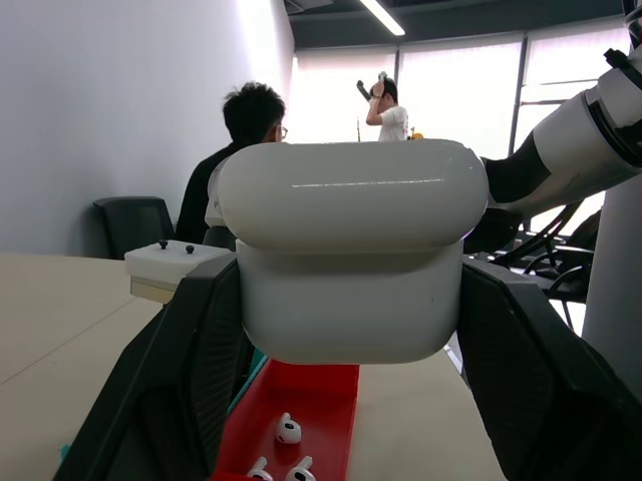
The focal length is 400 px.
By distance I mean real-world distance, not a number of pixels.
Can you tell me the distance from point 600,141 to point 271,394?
313 mm

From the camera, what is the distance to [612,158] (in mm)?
268

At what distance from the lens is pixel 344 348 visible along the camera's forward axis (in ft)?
0.29

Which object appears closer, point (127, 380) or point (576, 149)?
point (127, 380)

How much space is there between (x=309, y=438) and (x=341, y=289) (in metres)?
0.25

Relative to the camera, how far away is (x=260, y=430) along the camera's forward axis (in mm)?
297

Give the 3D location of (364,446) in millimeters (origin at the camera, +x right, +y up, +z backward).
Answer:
(38, -150, -296)

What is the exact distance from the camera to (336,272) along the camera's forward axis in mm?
85

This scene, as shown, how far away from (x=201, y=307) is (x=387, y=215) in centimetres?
3.8

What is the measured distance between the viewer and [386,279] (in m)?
0.08

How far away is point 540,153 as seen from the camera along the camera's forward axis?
0.978 feet

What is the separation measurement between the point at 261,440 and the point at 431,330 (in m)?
0.24

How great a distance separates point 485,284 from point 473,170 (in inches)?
0.90

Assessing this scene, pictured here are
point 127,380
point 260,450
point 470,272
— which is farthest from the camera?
point 260,450

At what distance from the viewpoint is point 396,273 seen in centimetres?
8.3

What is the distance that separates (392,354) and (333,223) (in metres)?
0.03

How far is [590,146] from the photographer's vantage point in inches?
10.69

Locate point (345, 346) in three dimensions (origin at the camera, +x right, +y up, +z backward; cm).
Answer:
(0.7, -2.2, -8.7)

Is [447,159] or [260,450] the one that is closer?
[447,159]

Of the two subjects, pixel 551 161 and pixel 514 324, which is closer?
pixel 514 324

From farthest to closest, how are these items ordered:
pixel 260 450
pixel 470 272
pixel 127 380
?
pixel 260 450 → pixel 470 272 → pixel 127 380

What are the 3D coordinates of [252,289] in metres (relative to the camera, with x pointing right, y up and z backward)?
(-0.014, -0.010, -0.089)

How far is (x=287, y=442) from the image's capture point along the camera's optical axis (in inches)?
11.03
